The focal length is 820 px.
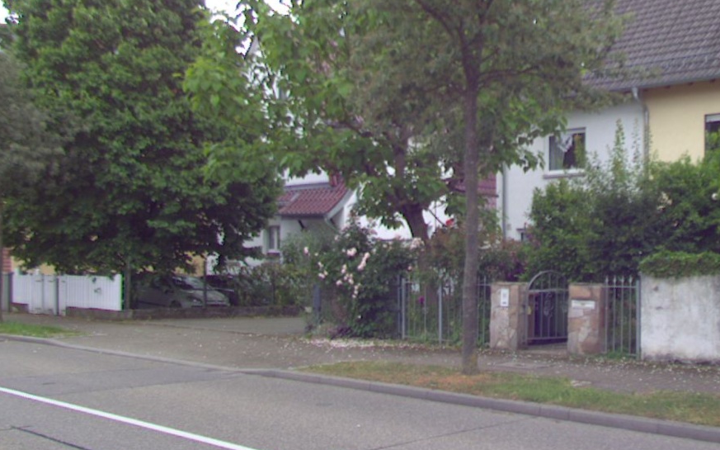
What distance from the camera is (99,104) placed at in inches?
866

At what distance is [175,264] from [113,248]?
1796mm

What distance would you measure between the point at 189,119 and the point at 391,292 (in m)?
10.2

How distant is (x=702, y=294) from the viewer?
1048cm

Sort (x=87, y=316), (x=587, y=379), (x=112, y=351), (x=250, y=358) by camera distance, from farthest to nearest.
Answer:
(x=87, y=316), (x=112, y=351), (x=250, y=358), (x=587, y=379)

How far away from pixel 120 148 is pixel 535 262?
1148 cm

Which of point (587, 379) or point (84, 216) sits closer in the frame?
point (587, 379)

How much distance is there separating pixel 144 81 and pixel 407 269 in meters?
11.0

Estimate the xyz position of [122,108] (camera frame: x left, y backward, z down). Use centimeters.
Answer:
(599, -2230, -290)

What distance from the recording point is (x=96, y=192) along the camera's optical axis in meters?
22.8

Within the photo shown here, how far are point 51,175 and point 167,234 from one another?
3170mm

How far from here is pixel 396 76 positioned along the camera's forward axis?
9.94 meters

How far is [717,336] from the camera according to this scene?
10323mm

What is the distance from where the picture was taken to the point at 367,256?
52.3ft

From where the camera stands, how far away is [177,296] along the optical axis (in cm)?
2549

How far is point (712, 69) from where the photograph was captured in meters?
18.9

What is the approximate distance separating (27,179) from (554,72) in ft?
48.8

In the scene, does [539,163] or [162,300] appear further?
[162,300]

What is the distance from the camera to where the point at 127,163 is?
2156 centimetres

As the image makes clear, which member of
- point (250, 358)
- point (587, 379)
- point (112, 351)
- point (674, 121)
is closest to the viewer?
point (587, 379)

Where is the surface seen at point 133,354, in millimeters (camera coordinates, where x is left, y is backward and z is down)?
(3872, -14913, 2191)

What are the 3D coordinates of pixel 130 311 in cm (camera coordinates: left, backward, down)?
(589, -2248, 222)

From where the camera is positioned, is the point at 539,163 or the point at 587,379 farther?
the point at 539,163
